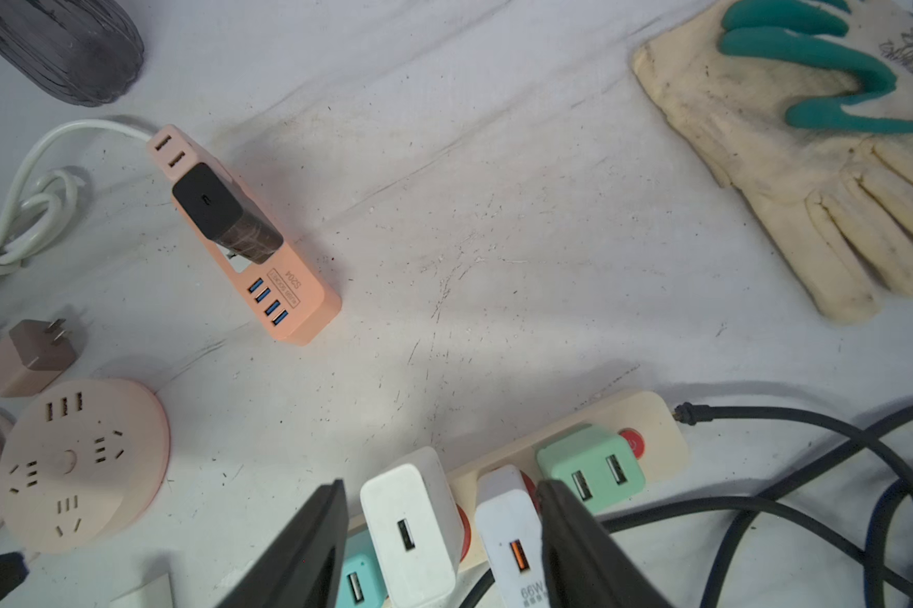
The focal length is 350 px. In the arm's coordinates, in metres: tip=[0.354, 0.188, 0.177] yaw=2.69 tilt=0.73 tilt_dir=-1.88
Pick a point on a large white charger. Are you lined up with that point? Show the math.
Large white charger: pixel (408, 532)
Spot straight below the gripper: (466, 441)
Gap right in the image ≈ -0.025 m
Gap up in the image ≈ -0.032 m
Image right, in the arm's axes = (cos(yaw), sin(yaw)) = (cos(2.69), sin(2.69)) = (-0.900, 0.436)
Image up, in the arm's axes = (-sin(yaw), cos(yaw)) = (-0.436, -0.900)
Move = gap right · image right + gap up · image up = -0.025 · (-0.900, 0.436) + (-0.032) · (-0.436, -0.900) = (0.036, 0.018) m
New position = tip + move = (0.354, 0.188) + (0.036, 0.018) = (0.390, 0.206) m
Length of the move = √(0.036² + 0.018²) = 0.040 m
Lined up (within 0.02 m)? 0.040 ≥ 0.02, so no
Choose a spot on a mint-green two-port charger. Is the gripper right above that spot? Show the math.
Mint-green two-port charger: pixel (591, 467)
Spot straight below the gripper: (466, 441)
Gap right in the image ≈ 0.064 m
Gap up in the image ≈ -0.003 m
Image right, in the arm's axes = (cos(yaw), sin(yaw)) = (cos(2.69), sin(2.69)) = (-0.900, 0.436)
Image up, in the arm's axes = (-sin(yaw), cos(yaw)) = (-0.436, -0.900)
Move = gap right · image right + gap up · image up = 0.064 · (-0.900, 0.436) + (-0.003) · (-0.436, -0.900) = (-0.056, 0.031) m
New position = tip + move = (0.354, 0.188) + (-0.056, 0.031) = (0.298, 0.219) m
Length of the move = √((-0.056)² + 0.031²) = 0.064 m
Lined up (within 0.02 m)? 0.064 ≥ 0.02, so no
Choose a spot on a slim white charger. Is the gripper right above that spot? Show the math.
Slim white charger: pixel (509, 516)
Spot straight below the gripper: (466, 441)
Gap right in the image ≈ 0.023 m
Gap up in the image ≈ -0.024 m
Image right, in the arm's axes = (cos(yaw), sin(yaw)) = (cos(2.69), sin(2.69)) = (-0.900, 0.436)
Image up, in the arm's axes = (-sin(yaw), cos(yaw)) = (-0.436, -0.900)
Move = gap right · image right + gap up · image up = 0.023 · (-0.900, 0.436) + (-0.024) · (-0.436, -0.900) = (-0.010, 0.032) m
New position = tip + move = (0.354, 0.188) + (-0.010, 0.032) = (0.344, 0.220) m
Length of the move = √((-0.010)² + 0.032²) = 0.034 m
Lined up (within 0.02 m)? 0.034 ≥ 0.02, so no
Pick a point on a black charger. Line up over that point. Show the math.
Black charger: pixel (209, 207)
Spot straight below the gripper: (466, 441)
Gap right in the image ≈ -0.154 m
Gap up in the image ≈ 0.133 m
Image right, in the arm's axes = (cos(yaw), sin(yaw)) = (cos(2.69), sin(2.69)) = (-0.900, 0.436)
Image up, in the arm's axes = (-sin(yaw), cos(yaw)) = (-0.436, -0.900)
Move = gap right · image right + gap up · image up = -0.154 · (-0.900, 0.436) + 0.133 · (-0.436, -0.900) = (0.081, -0.187) m
New position = tip + move = (0.354, 0.188) + (0.081, -0.187) = (0.435, 0.001) m
Length of the move = √(0.081² + (-0.187)²) = 0.204 m
Lined up already (within 0.02 m)? 0.204 ≥ 0.02, so no
